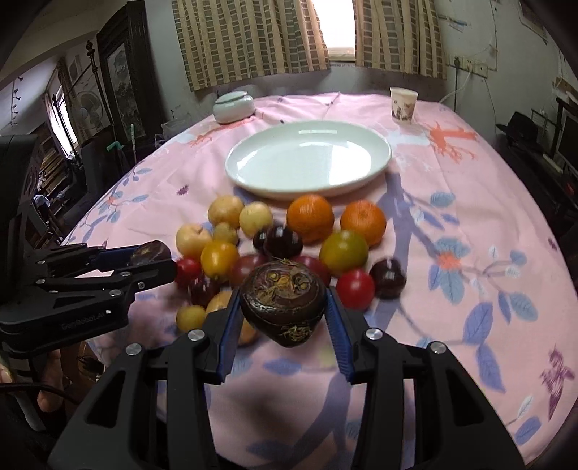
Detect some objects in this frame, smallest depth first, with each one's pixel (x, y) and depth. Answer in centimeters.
pale yellow fruit: [248, 335]; 14.6 cm
red cherry tomato: [355, 289]; 15.2 cm
pale yellow fruit: [220, 300]; 15.2 cm
pale yellow fruit: [188, 318]; 15.4 cm
yellow cherry tomato: [217, 257]; 18.8 cm
pale yellow fruit: [191, 239]; 20.9 cm
pale yellow fruit: [223, 231]; 22.4 cm
pale yellow fruit: [256, 216]; 22.5 cm
pale yellow fruit: [227, 209]; 24.2 cm
white oval plate: [287, 161]; 34.6 cm
paper cup: [403, 101]; 39.9 cm

